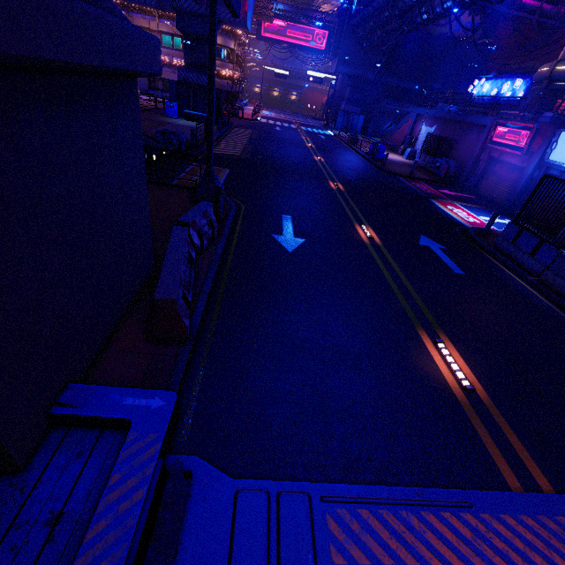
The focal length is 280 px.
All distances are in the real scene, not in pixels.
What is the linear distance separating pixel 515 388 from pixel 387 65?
5003cm

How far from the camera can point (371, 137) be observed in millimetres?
43625

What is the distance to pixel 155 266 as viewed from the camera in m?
6.19

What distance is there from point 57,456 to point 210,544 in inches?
73.0

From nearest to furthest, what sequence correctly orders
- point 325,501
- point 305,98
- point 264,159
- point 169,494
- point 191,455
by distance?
1. point 169,494
2. point 325,501
3. point 191,455
4. point 264,159
5. point 305,98

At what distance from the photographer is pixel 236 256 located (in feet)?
24.7

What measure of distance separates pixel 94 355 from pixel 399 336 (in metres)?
5.49

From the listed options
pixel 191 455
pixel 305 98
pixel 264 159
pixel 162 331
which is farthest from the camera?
pixel 305 98

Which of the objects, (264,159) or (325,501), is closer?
(325,501)

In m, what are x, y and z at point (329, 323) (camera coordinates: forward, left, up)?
(5.92, -0.99, -0.86)

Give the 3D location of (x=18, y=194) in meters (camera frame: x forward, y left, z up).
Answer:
(2.39, 2.24, 0.74)

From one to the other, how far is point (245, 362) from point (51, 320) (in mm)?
2681

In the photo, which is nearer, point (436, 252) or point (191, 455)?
point (191, 455)

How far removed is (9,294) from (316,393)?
3898 millimetres

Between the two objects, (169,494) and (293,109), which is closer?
(169,494)

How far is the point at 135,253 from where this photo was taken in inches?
195

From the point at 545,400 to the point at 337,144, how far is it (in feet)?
104

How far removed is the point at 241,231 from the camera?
8.81 m

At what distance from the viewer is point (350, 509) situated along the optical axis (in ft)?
10.5

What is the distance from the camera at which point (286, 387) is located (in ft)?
14.6

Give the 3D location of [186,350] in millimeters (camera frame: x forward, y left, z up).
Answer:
(4465, 1514, -1081)

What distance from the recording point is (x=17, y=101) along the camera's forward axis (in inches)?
89.3

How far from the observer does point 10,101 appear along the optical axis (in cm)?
221
